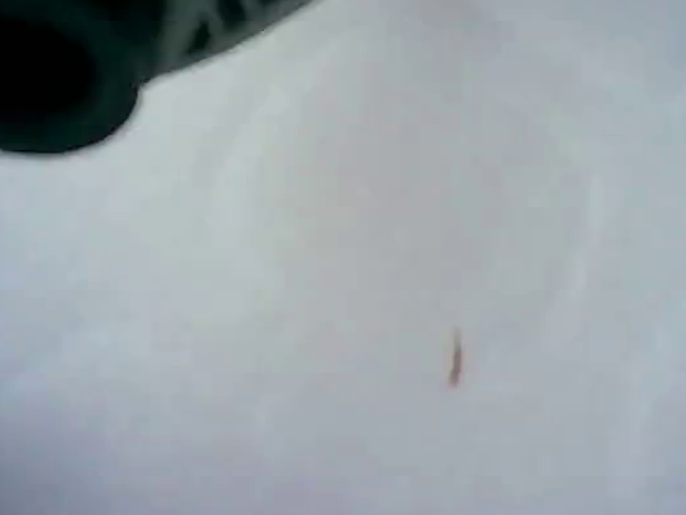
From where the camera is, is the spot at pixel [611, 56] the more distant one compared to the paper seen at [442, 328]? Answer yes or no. yes
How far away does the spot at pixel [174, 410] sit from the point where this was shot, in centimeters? 7.6 centimeters from the camera.
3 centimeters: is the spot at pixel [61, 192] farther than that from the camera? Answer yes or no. yes
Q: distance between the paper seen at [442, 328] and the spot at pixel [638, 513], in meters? 0.039 meters or so.
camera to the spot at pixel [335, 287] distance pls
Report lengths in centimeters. I'd estimate 8.6 centimeters.
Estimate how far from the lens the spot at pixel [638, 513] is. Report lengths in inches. 3.5 inches from the camera.
